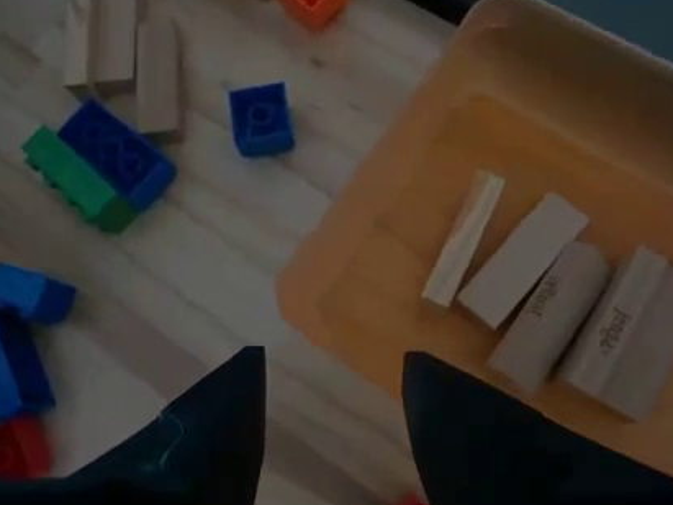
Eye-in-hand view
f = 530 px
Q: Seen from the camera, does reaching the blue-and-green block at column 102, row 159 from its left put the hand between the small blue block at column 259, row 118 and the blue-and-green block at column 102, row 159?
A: no
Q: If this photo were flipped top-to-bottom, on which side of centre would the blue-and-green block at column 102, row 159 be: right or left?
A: left
